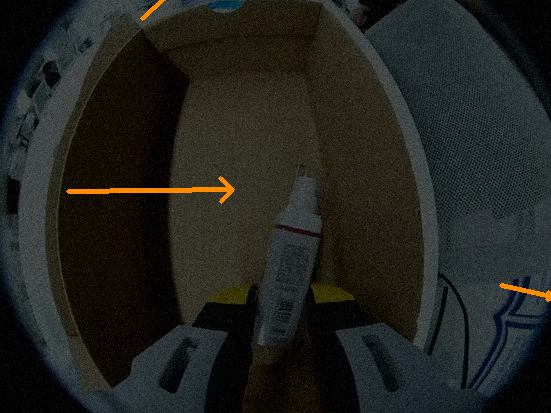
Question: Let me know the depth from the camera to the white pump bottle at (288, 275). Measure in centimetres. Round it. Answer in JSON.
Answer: {"result_cm": 10}

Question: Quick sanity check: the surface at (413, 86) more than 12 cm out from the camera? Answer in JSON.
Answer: {"result": true}

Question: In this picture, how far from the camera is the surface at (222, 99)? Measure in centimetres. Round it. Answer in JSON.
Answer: {"result_cm": 14}

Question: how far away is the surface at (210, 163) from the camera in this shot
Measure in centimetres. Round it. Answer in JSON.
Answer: {"result_cm": 13}

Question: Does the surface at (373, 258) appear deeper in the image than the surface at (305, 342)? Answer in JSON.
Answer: {"result": false}

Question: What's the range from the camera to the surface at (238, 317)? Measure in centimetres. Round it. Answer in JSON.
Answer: {"result_cm": 7}

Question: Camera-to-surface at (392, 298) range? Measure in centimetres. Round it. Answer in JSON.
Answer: {"result_cm": 6}

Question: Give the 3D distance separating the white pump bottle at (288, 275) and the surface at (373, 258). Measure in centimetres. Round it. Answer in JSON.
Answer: {"result_cm": 5}

